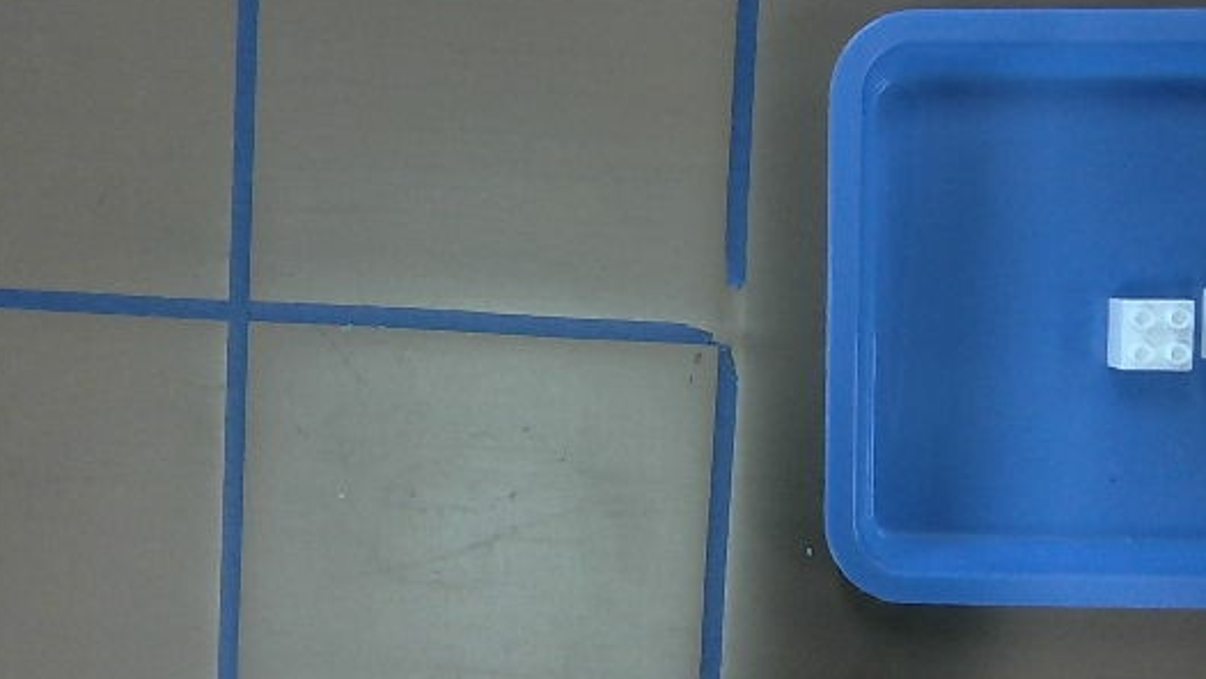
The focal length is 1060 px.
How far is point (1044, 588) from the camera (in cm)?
48.2
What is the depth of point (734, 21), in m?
0.503
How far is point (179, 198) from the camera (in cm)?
52.1
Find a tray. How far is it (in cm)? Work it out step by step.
Location: (1097, 579)
Opposite edges: (1121, 10), (1121, 606)
Span in the image = 606 − 10 = 596 px
Physical span ≈ 26.4 cm
Depth = focal length × physical span / span in the image = 1060 × 26.4 / 596 = 47.0 cm
